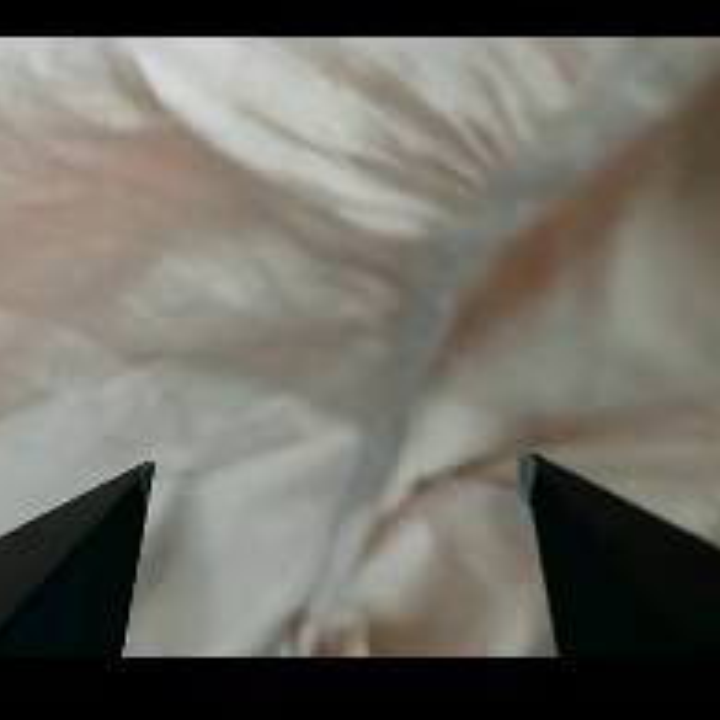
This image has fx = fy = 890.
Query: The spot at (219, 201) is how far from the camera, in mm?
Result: Approx. 236 mm
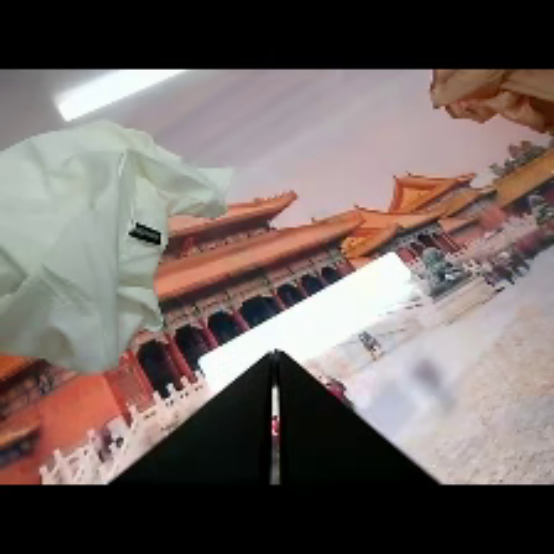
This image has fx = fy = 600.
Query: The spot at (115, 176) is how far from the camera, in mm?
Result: Approx. 599 mm
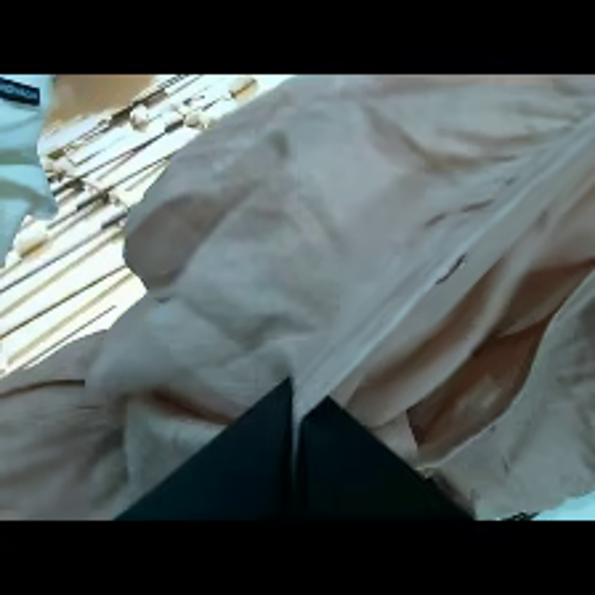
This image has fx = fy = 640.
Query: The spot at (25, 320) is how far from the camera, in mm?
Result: Approx. 506 mm
